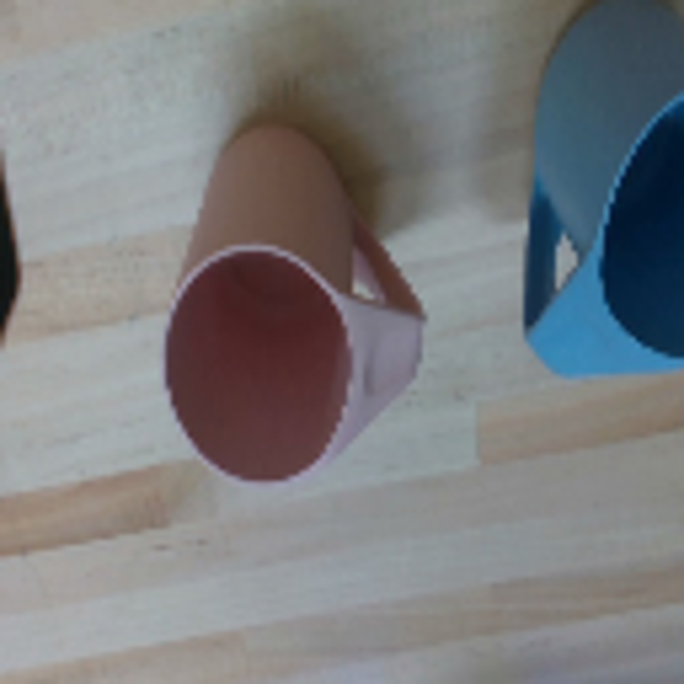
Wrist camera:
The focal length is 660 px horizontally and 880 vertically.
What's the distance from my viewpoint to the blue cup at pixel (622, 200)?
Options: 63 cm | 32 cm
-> 32 cm
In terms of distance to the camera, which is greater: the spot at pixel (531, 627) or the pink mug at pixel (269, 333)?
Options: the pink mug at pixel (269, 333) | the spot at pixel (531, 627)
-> the spot at pixel (531, 627)
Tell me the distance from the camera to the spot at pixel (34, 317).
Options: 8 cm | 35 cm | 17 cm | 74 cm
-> 35 cm
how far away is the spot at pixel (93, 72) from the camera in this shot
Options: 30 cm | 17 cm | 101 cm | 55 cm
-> 30 cm
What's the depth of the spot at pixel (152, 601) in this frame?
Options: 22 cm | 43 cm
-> 43 cm
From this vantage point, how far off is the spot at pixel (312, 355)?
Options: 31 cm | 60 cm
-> 31 cm
